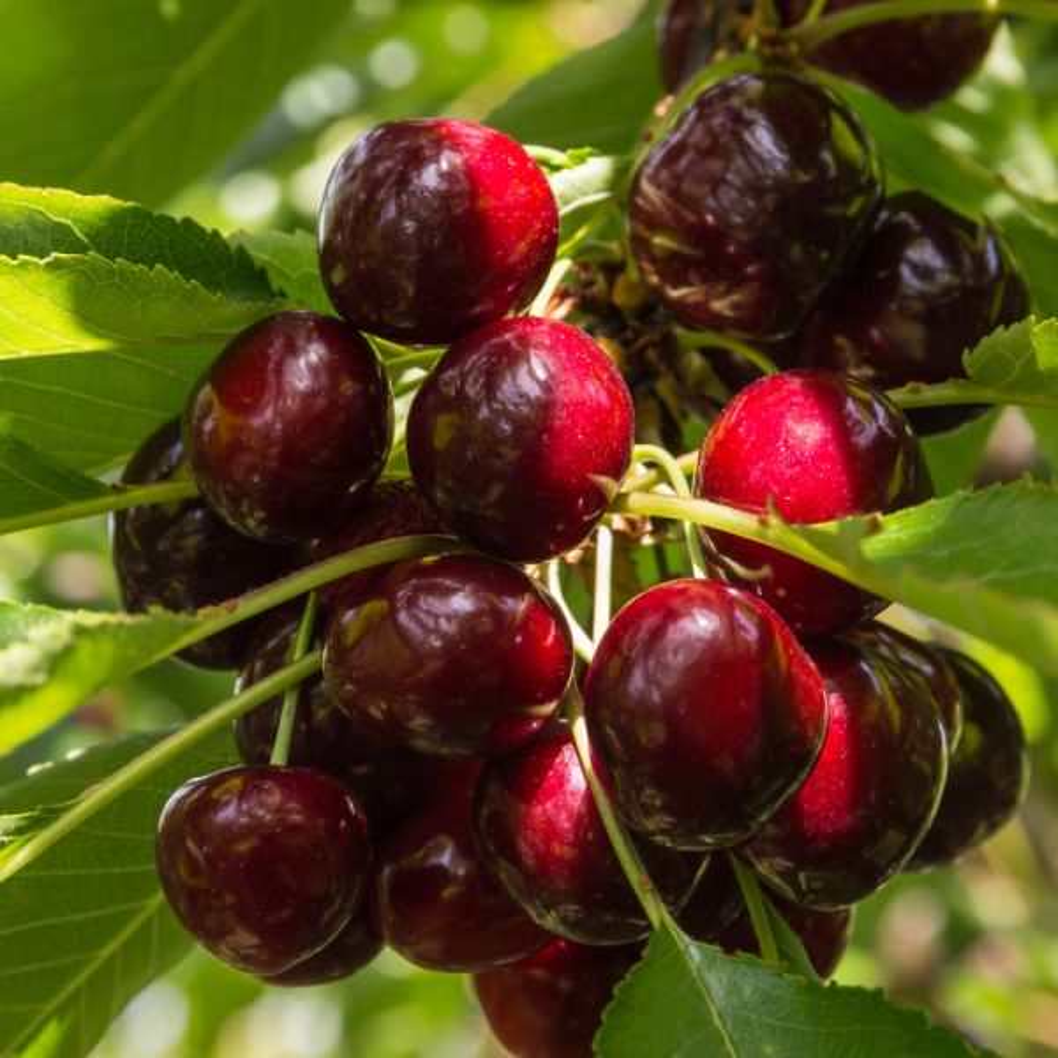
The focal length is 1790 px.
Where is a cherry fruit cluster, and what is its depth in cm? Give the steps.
Position in the image: (487, 644)
Opposite edges: (402, 954), (783, 73)
Span in the image = sqrt((783 - 402)**2 + (954 - 73)**2) = 960 px
Real span ~ 9.9 cm
Depth = focal length * real span / span in the image = 1790 * 9.9 / 960 = 18.5 cm
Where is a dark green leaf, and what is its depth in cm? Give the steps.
Position in the image: (755, 1013)
Opposite edges: (614, 998), (974, 1051)
Span in the image = sqrt((974 - 614)**2 + (1051 - 998)**2) = 364 px
Real span ~ 3.7 cm
Depth = focal length * real span / span in the image = 1790 * 3.7 / 364 = 18.2 cm
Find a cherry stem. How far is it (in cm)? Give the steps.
Position in the image: (610, 815)
Opposite edges: (570, 681), (658, 928)
Span in the image = sqrt((658 - 570)**2 + (928 - 681)**2) = 262 px
Real span ~ 2.6 cm
Depth = focal length * real span / span in the image = 1790 * 2.6 / 262 = 17.8 cm
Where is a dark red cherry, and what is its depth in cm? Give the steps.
Position in the image: (857, 785)
Opposite edges: (812, 905), (900, 672)
Span in the image = sqrt((900 - 812)**2 + (905 - 672)**2) = 249 px
Real span ~ 2.5 cm
Depth = focal length * real span / span in the image = 1790 * 2.5 / 249 = 18.0 cm
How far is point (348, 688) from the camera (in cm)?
17.9
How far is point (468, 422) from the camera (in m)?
0.18
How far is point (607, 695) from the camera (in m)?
0.17
